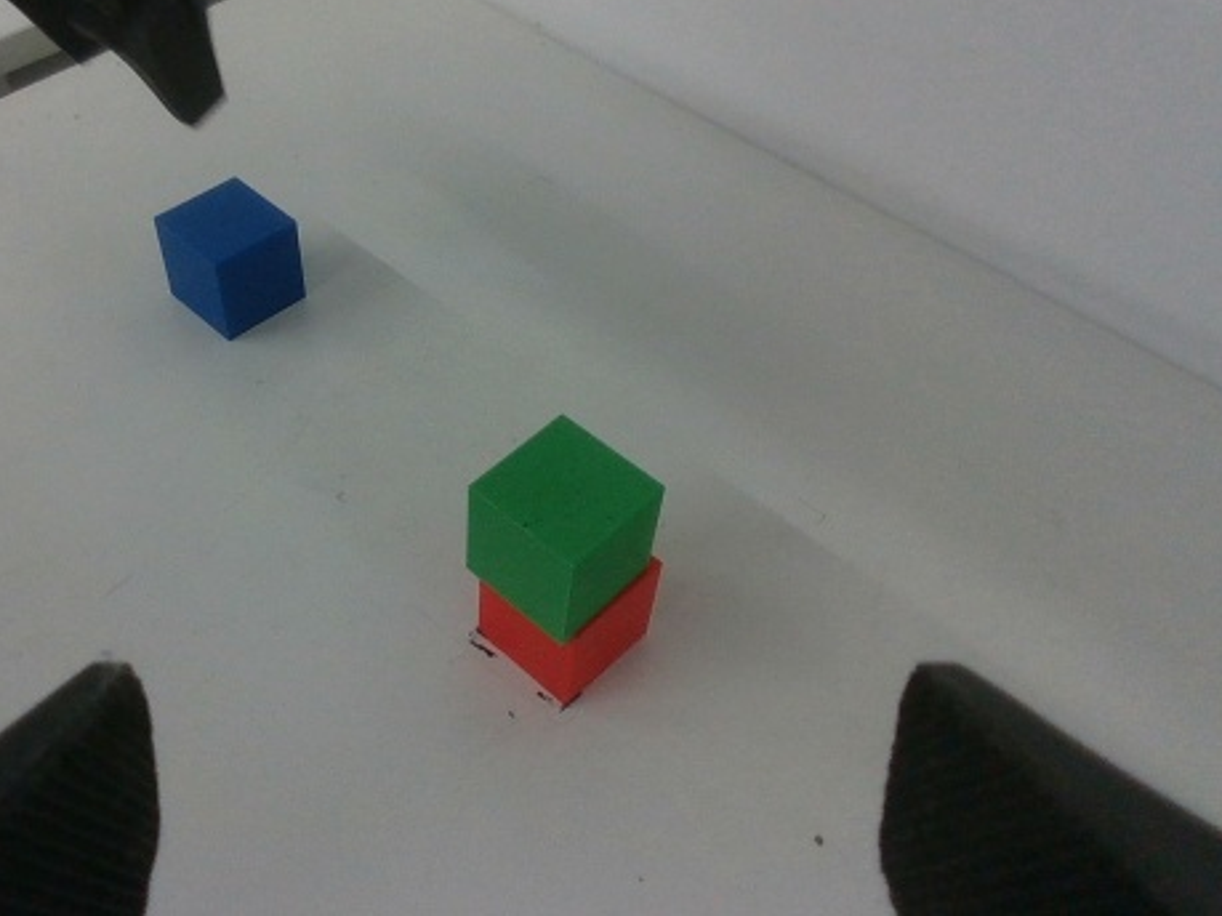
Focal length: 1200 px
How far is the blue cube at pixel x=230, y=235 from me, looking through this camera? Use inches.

23.0in

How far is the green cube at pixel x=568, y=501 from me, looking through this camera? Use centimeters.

41.9cm

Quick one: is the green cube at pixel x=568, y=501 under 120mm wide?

Yep

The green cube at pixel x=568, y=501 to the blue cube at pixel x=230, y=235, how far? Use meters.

0.252m

